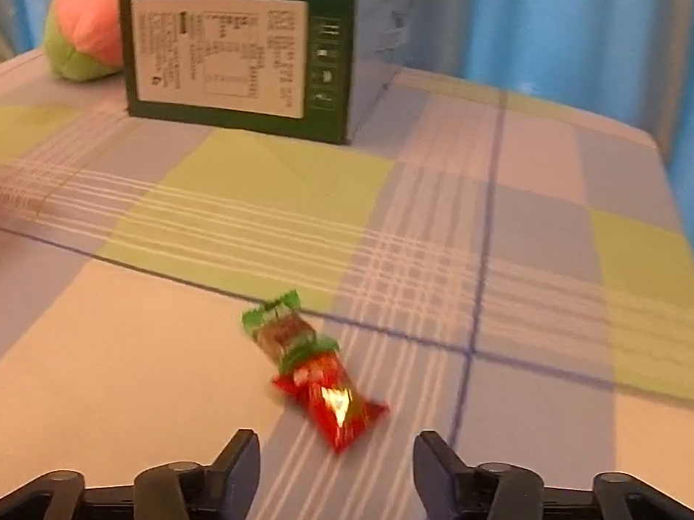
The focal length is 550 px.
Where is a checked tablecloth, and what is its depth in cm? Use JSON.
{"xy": [556, 260], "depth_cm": 32.2}
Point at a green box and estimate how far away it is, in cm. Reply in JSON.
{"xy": [237, 57], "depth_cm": 38.8}
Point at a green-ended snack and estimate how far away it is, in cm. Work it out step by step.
Pixel: (284, 330)
Endpoints: (264, 352), (305, 320)
Apparent size = √((305 − 264)² + (352 − 320)²) = 52 px
Physical size ≈ 2.4 cm
Distance from the camera = focal length × physical size ÷ apparent size = 550 × 2.4 ÷ 52 = 25.4 cm
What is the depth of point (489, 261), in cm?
31.7
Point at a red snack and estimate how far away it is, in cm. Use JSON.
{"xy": [333, 395], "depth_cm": 22.4}
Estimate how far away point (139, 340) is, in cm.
25.9
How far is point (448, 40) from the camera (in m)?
0.580
